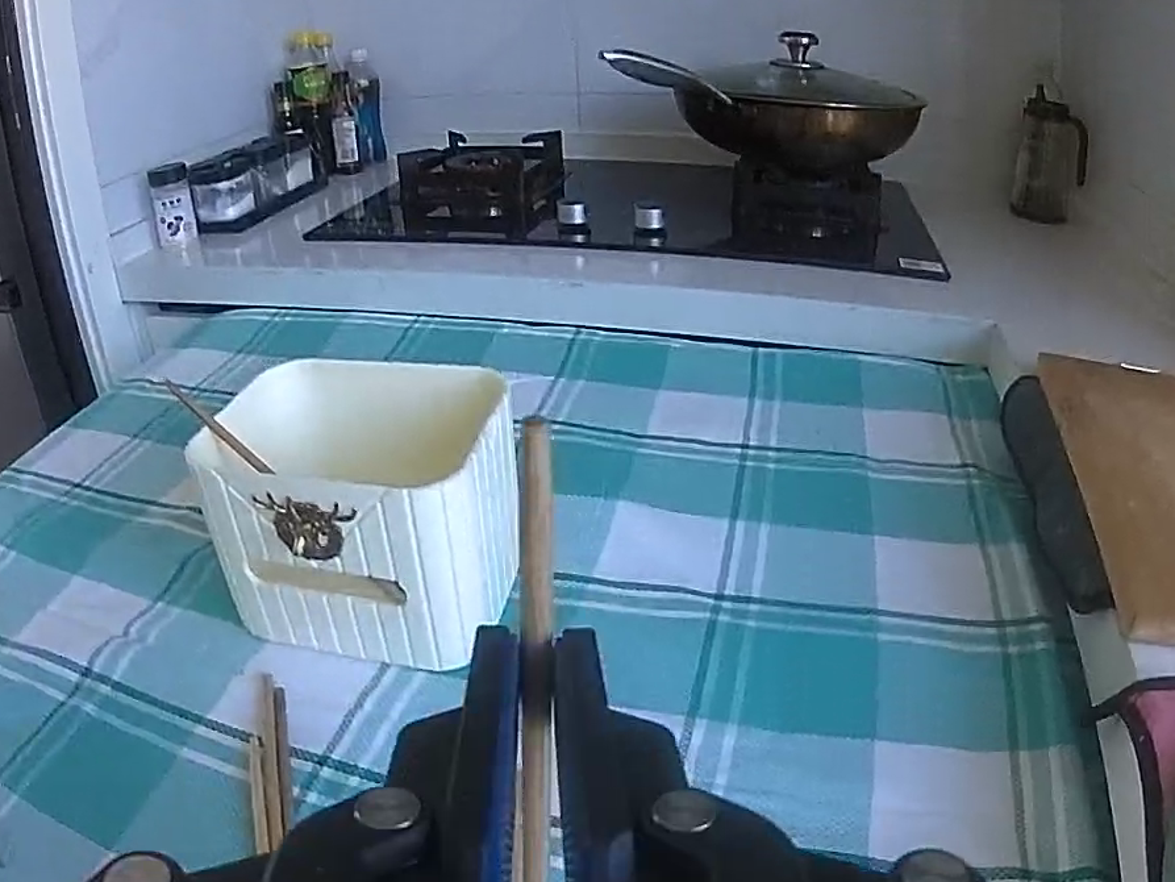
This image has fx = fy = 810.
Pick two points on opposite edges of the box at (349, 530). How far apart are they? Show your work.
Real span ~ 17.8 cm
Opposite edges: (345, 654), (356, 362)
Span in the image = sqrt((356 - 345)**2 + (654 - 362)**2) = 292 px
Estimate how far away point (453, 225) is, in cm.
95.5
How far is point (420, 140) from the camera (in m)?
1.359
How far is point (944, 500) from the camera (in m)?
0.532
